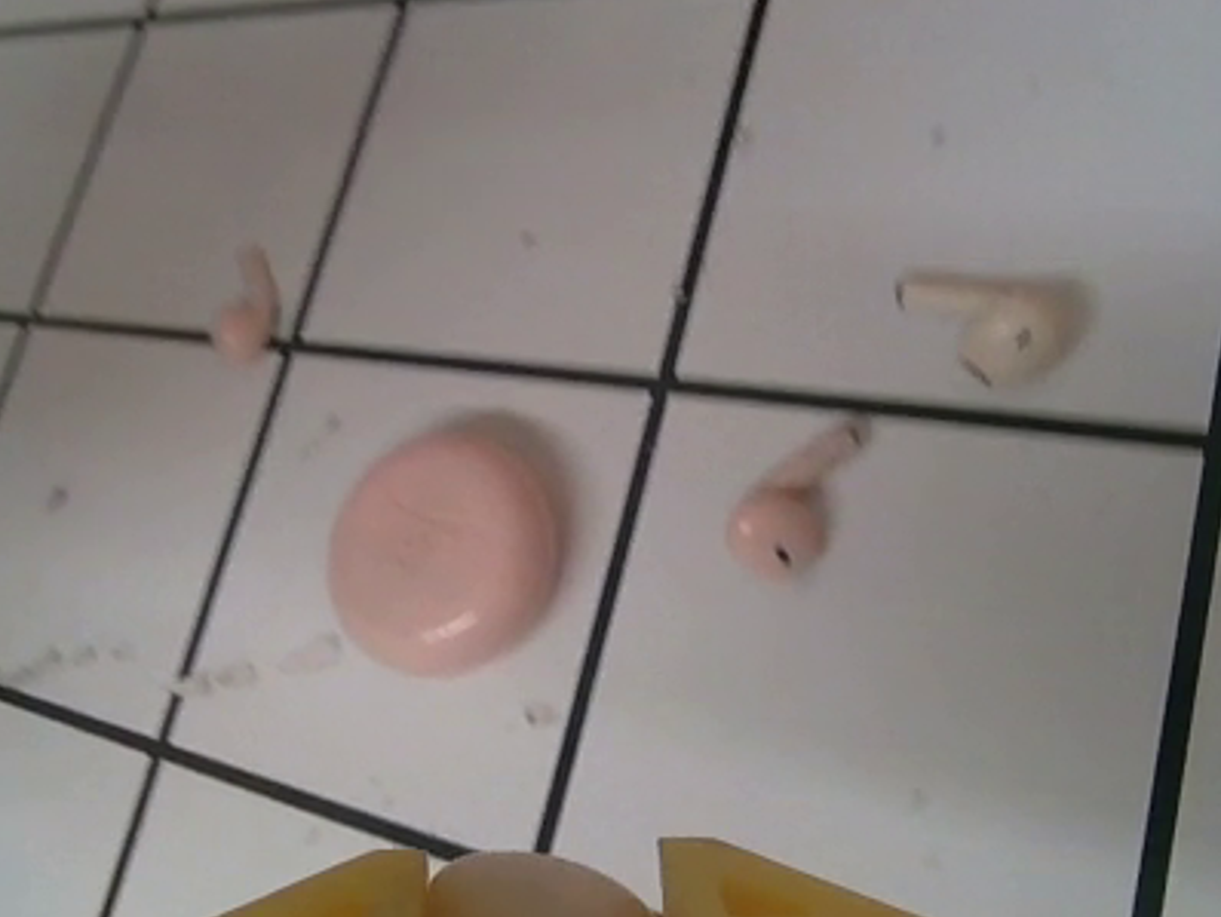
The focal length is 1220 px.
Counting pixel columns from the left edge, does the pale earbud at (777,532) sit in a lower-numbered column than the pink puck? no
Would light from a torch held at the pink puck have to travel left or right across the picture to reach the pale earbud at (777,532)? right
